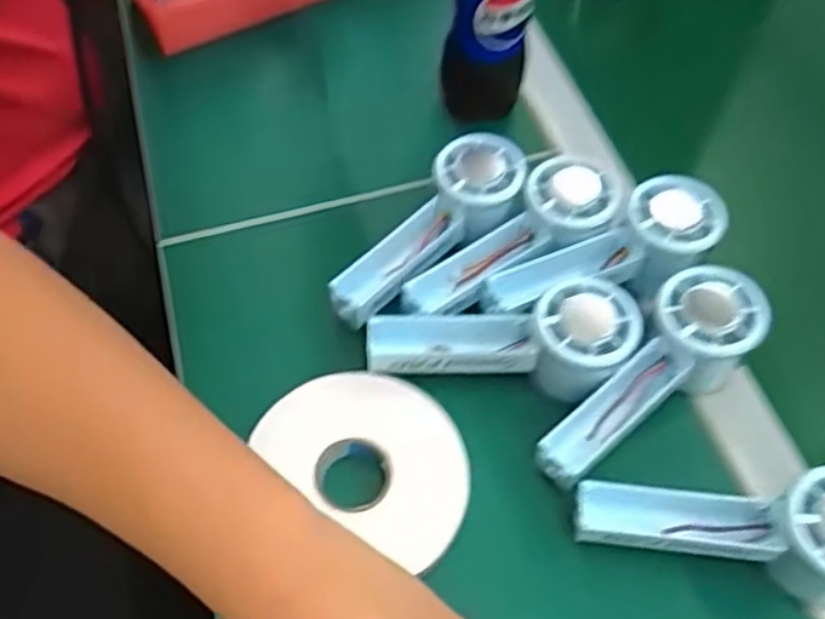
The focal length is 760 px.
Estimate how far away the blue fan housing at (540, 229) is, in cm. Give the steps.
Edge pixels: (400, 295), (607, 177)
Actual size ≈ 15.1 cm
Size in the image = √((607 − 400)² + (295 − 177)²) = 238 px
Distance from the camera = focal length × actual size / size in the image = 760 × 15.1 / 238 = 48.2 cm
